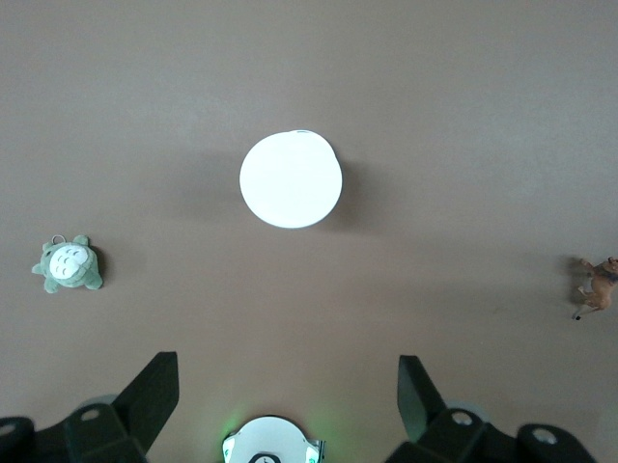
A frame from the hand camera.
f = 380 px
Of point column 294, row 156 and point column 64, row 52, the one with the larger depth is point column 64, row 52.
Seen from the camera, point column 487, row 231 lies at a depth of 650 millimetres.
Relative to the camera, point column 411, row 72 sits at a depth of 609 millimetres.
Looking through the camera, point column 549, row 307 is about 672 millimetres away.
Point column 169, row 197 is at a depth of 658 millimetres.
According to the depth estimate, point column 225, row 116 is 631 millimetres from the camera.
